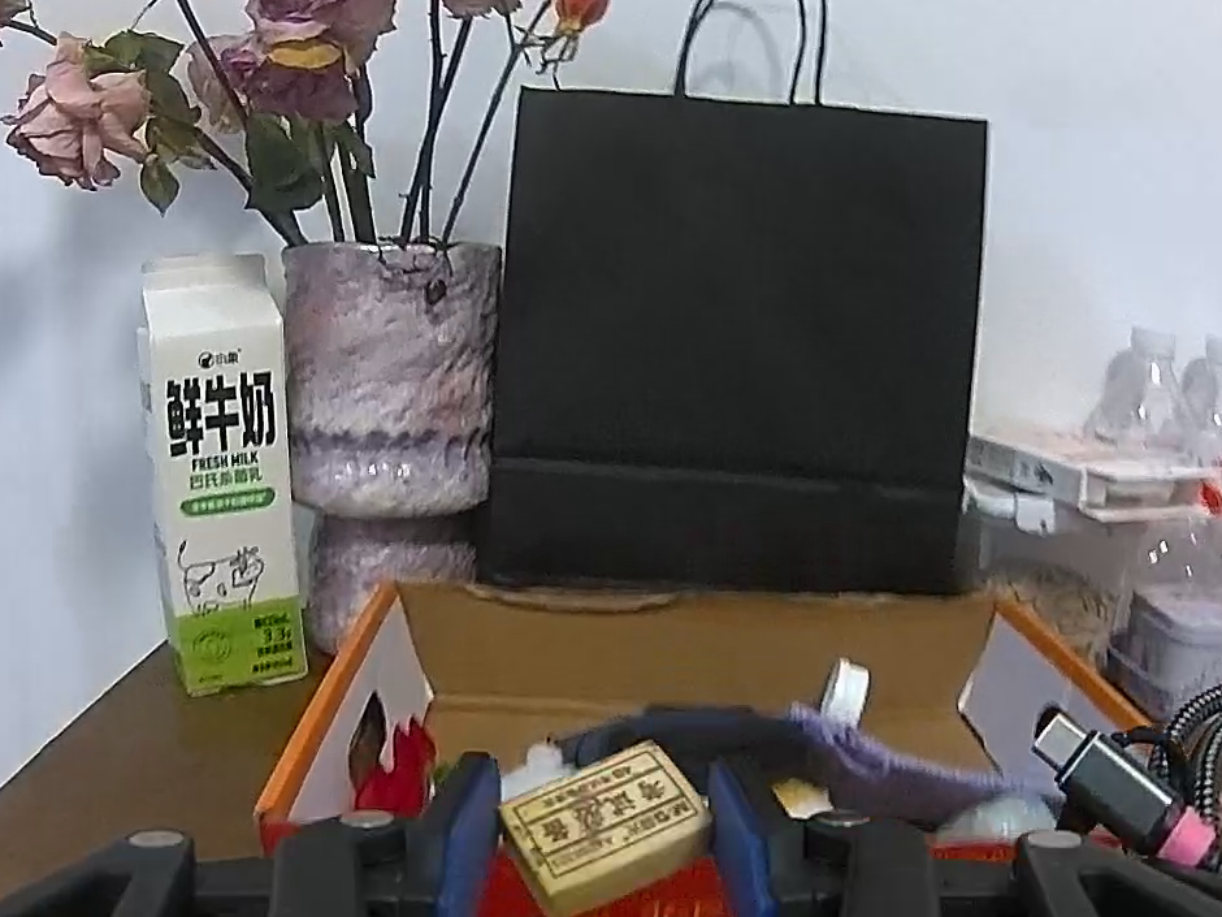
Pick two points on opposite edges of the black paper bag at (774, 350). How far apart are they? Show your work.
Actual span ≈ 24.8 cm
Opposite edges: (500, 330), (973, 366)
Span in pixels = √((973 - 500)² + (366 - 330)²) = 474 px
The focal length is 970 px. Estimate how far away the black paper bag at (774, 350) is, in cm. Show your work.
Depth = focal length · actual span / span in pixels = 970 · 24.8 / 474 = 50.8 cm
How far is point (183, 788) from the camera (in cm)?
40.6
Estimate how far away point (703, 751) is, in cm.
31.8
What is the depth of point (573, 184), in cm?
48.0
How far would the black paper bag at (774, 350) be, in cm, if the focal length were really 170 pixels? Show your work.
Depth = focal length · actual span / span in pixels = 170 · 24.8 / 474 = 8.9 cm
